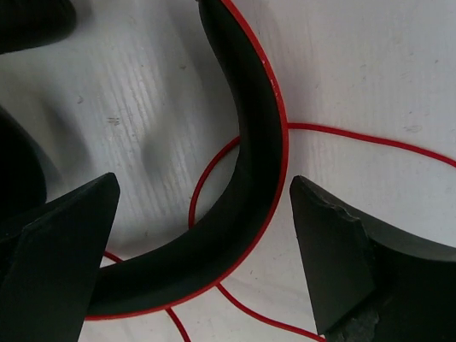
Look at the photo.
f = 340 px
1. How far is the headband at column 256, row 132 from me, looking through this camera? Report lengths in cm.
14.5 cm
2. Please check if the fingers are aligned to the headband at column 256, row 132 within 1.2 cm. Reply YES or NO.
NO
